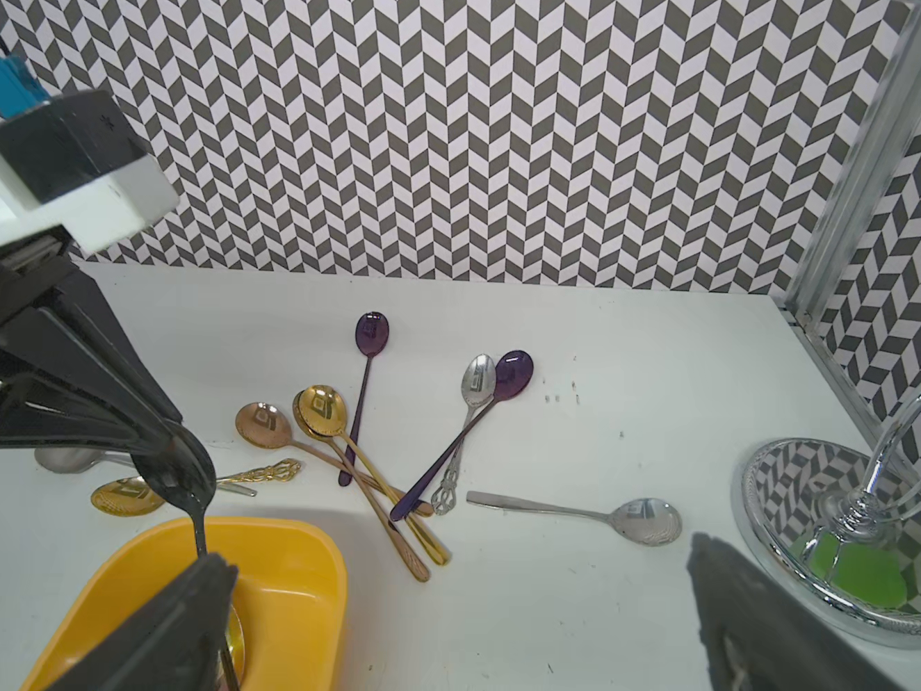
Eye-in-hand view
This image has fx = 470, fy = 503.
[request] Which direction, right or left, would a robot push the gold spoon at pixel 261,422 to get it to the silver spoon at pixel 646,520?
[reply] right
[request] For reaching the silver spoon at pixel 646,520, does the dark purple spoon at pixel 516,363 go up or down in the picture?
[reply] down
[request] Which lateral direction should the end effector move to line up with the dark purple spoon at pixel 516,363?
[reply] right
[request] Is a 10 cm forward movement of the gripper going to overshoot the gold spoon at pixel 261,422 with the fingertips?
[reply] no
